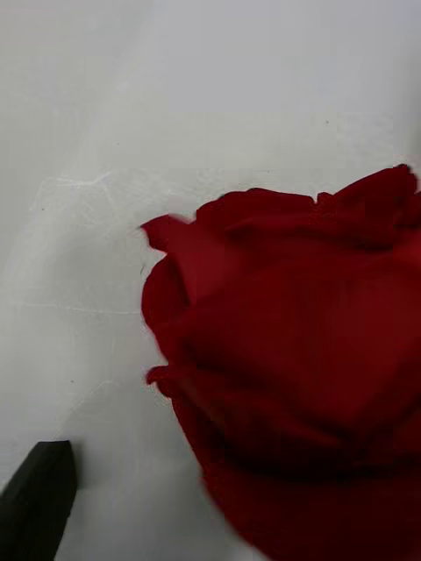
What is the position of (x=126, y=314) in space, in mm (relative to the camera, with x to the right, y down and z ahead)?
(-26, 11, 108)

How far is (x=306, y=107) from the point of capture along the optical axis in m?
0.117

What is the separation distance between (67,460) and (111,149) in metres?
0.097

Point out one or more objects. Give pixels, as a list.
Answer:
- bloom (299,368)

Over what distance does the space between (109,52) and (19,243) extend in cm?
6.9

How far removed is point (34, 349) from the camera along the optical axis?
0.104 meters

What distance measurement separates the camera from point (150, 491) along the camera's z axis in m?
0.106

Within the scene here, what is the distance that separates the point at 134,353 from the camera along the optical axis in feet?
0.352

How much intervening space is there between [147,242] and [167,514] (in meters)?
0.086

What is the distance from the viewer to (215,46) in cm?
11.5

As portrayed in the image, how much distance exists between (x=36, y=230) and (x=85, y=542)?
0.097 metres

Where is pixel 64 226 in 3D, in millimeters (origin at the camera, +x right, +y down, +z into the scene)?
(-45, -17, 107)

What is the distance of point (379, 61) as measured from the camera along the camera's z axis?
12.1 cm

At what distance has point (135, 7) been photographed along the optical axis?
4.45 inches

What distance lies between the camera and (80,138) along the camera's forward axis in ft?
0.358
